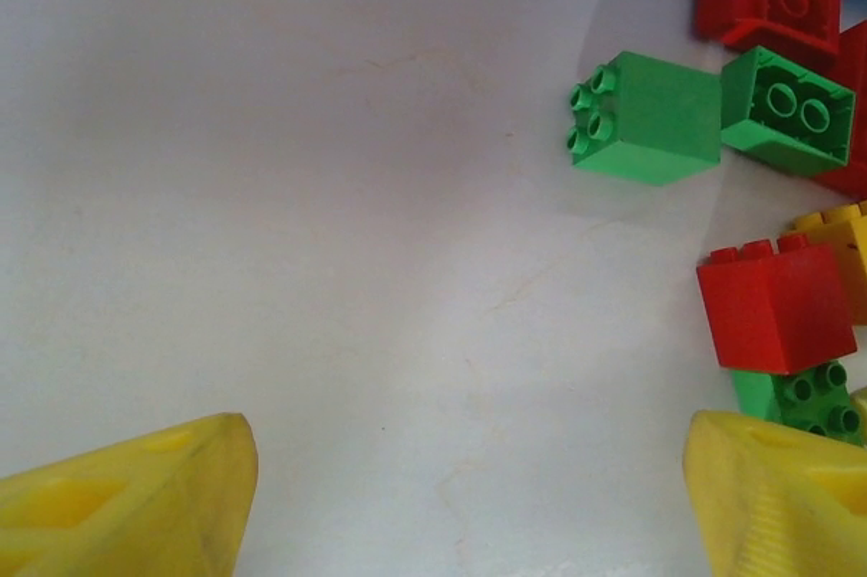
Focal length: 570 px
The separation between the fingertips and the green brick at (x=646, y=111) measures 13 centimetres.
